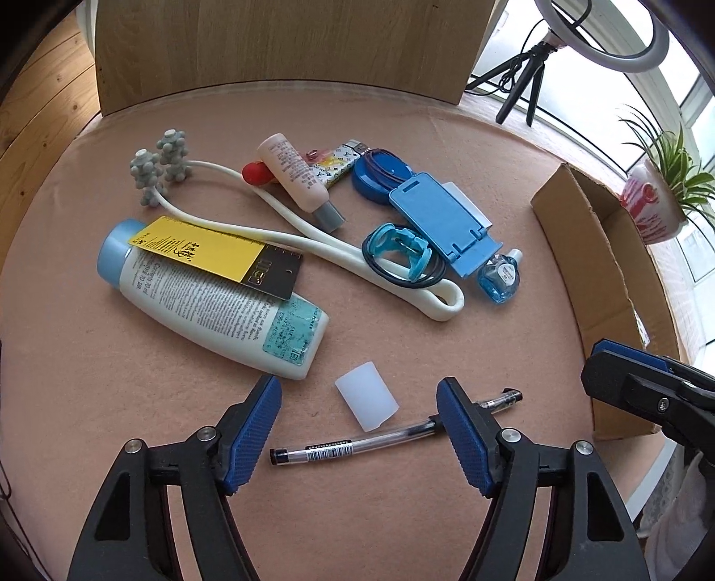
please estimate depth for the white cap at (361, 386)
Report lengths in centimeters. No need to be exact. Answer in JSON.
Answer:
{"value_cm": 13}
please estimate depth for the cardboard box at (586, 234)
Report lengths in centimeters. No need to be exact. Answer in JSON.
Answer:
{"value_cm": 17}
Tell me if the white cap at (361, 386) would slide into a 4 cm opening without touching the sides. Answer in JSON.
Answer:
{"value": true}
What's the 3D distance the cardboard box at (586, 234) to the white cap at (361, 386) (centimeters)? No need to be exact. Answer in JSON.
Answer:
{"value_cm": 22}
